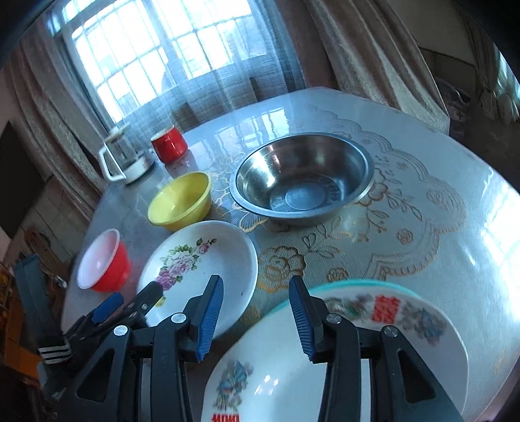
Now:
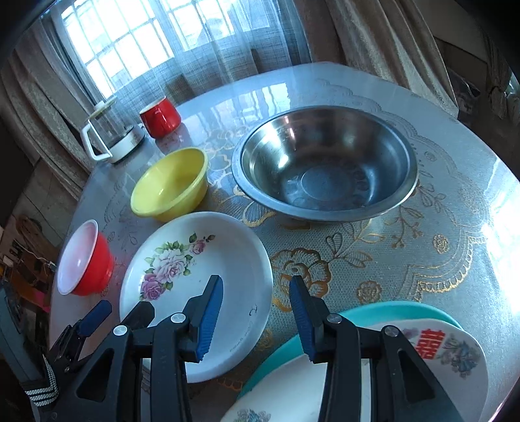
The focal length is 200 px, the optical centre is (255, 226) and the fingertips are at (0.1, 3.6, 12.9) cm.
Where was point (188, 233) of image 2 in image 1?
[195, 238]
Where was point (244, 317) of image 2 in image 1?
[235, 297]
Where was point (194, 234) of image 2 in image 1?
[200, 239]
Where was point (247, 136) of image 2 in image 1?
[241, 163]
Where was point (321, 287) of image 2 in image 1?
[298, 273]
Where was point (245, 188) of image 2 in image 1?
[238, 200]
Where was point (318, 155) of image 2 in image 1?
[299, 175]
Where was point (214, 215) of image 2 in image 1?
[217, 223]
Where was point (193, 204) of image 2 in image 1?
[199, 217]
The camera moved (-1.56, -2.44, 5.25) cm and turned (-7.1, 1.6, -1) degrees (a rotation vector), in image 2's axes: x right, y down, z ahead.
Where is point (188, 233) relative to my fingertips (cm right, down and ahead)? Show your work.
Match in image 1: (195, 238)
Lens distortion: small
With the camera's turn undone = (195, 238) rotated by (7.1, -1.6, 1) degrees = (189, 212)
Disparity in y = 212 - 233 = -21 px
Pixels from centre = 212 - 226 = -14 px
Depth = (focal length * move down - pixels from centre * move ahead) / disparity = (200 * (-2.44) - (-14) * 5.25) / (-21) = (-488 - (-73.5)) / (-21) = -414.5 / (-21) = 19.7 cm
Right of the camera ≈ -6.9 cm
Down from the camera ≈ 0.8 cm
Offset = (right, down, depth) - fingertips = (-6.9, 0.8, 19.7) - (0.1, 3.6, 12.9) = (-7.0, -2.8, 6.8) cm
Between the fingers? no
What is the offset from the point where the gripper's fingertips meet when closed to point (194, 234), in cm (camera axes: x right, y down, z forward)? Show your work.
Match in image 1: (200, 239)
Lens distortion: small
With the camera's turn undone = (200, 239) rotated by (7.1, -1.6, 1) degrees = (194, 213)
Disparity in y = 213 - 234 = -21 px
Pixels from centre = 213 - 226 = -13 px
Depth = (focal length * move down - pixels from centre * move ahead) / disparity = (200 * (-2.44) - (-13) * 5.25) / (-21) = (-488 - (-68.25)) / (-21) = -419.75 / (-21) = 20.0 cm
Right of the camera ≈ -6.3 cm
Down from the camera ≈ 0.9 cm
Offset = (right, down, depth) - fingertips = (-6.3, 0.9, 20.0) - (0.1, 3.6, 12.9) = (-6.4, -2.7, 7.1) cm
Between the fingers? no
